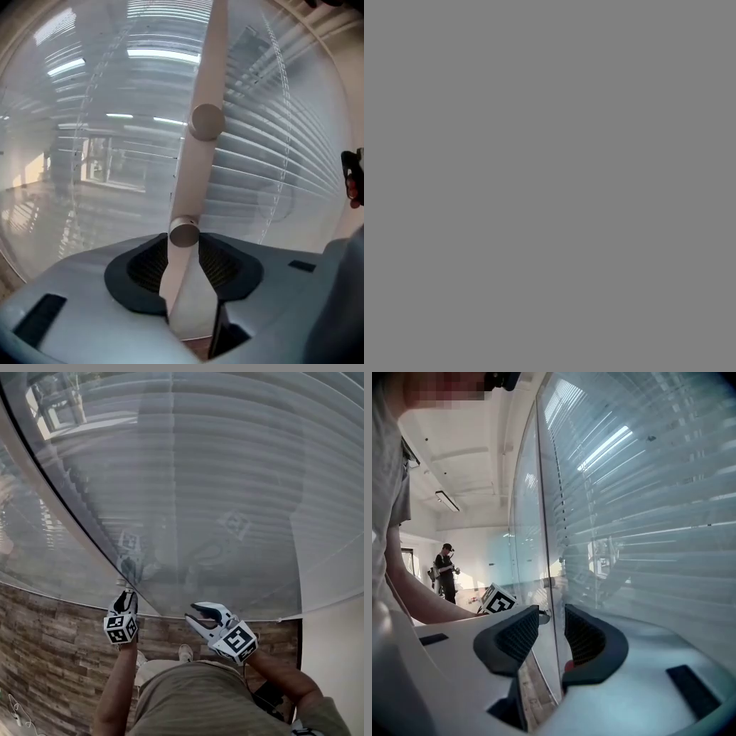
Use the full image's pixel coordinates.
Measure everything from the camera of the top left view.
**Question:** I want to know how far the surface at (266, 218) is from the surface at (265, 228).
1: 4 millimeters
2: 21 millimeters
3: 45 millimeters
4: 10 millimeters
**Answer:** 2

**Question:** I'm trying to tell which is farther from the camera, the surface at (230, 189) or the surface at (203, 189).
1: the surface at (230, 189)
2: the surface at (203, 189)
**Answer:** 1

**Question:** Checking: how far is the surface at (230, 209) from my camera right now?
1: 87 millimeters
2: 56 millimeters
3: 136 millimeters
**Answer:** 3

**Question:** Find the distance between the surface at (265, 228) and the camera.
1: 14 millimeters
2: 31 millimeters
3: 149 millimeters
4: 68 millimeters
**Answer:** 3

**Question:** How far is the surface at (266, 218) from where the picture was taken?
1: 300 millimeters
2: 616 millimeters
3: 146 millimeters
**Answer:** 3

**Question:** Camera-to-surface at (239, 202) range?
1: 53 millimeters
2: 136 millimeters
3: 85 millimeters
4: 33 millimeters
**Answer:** 2

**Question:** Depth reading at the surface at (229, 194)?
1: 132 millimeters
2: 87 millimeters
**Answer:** 1

